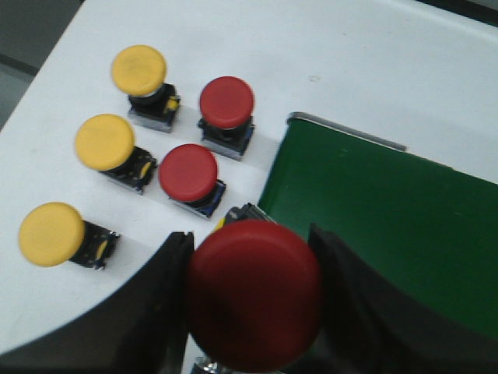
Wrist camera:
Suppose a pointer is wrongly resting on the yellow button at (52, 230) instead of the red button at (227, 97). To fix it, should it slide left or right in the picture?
right

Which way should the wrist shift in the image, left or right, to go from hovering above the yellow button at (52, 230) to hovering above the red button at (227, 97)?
right

